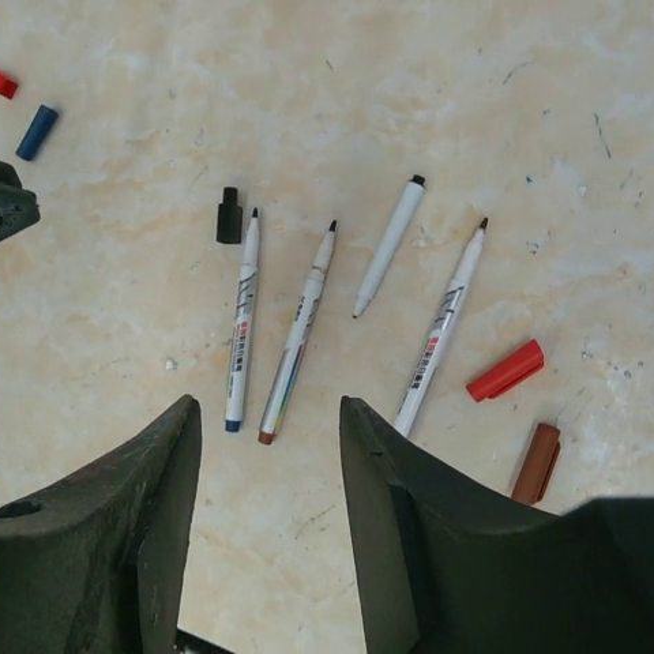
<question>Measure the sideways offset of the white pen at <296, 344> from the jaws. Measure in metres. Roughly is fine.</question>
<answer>0.01 meters right</answer>
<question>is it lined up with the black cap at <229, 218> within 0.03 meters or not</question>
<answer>no</answer>
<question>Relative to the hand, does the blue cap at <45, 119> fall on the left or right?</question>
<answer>left</answer>
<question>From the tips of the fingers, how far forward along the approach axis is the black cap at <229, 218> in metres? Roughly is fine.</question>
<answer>approximately 0.18 meters</answer>
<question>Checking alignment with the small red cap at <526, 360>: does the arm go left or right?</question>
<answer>right</answer>
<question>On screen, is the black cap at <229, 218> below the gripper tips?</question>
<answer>no</answer>
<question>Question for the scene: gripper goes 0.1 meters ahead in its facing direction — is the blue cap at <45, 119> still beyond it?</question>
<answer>yes</answer>
